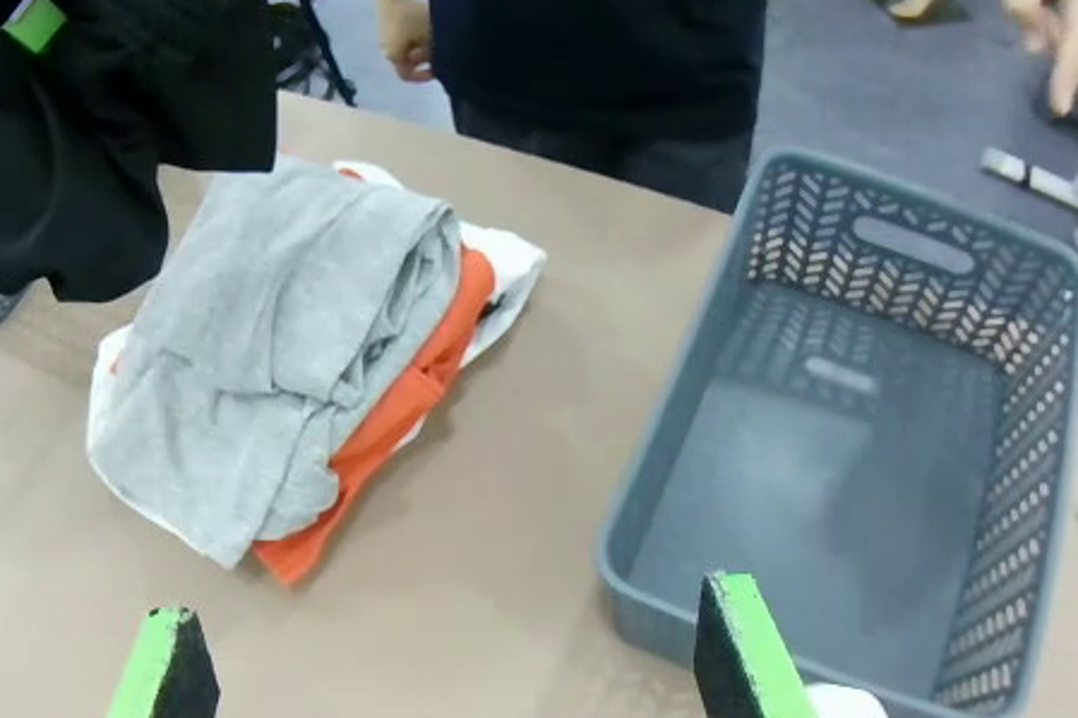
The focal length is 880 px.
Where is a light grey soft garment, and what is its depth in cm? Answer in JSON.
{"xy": [303, 294], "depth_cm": 49.0}
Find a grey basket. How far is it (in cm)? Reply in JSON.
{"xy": [858, 445], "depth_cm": 54.1}
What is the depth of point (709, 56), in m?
0.714
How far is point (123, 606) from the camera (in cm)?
53.4
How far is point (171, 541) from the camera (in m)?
0.556
